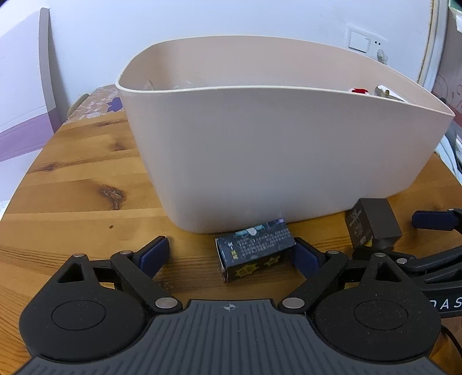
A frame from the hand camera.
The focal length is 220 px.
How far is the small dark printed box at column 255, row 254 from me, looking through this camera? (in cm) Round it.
Its depth is about 13 cm.
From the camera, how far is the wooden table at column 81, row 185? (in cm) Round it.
It's about 20 cm away.
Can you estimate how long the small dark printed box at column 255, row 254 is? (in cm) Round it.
around 5 cm
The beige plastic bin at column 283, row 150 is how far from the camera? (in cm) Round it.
Depth: 10 cm.
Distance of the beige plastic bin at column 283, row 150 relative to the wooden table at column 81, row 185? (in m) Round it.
approx 0.22 m
